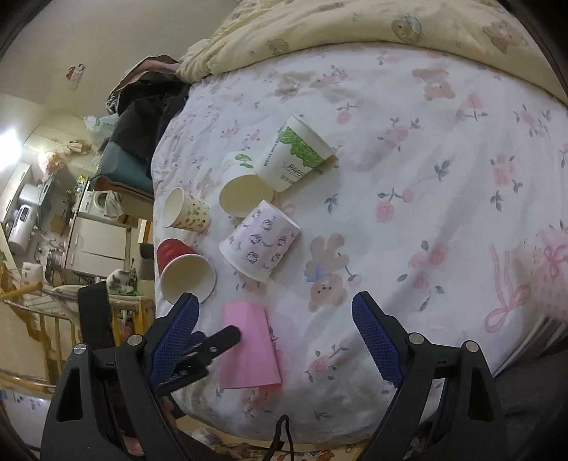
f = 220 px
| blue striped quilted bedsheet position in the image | No blue striped quilted bedsheet visible. |
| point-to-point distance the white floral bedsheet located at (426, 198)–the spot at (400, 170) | 4.1cm. |
